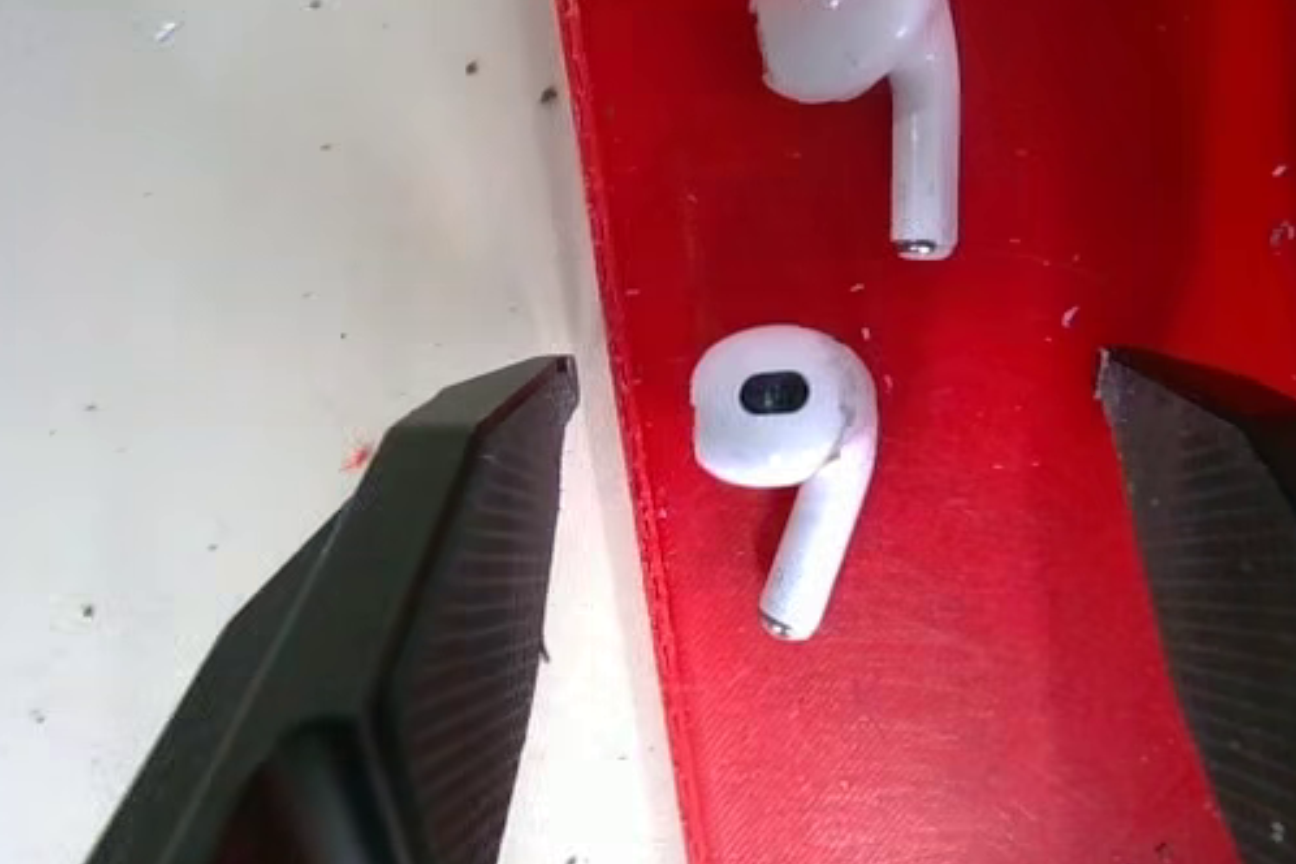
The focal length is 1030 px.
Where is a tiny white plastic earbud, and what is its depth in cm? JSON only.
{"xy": [779, 394], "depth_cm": 10.6}
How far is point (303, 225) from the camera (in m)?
0.120
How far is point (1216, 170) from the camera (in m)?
0.116
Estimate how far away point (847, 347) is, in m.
0.115
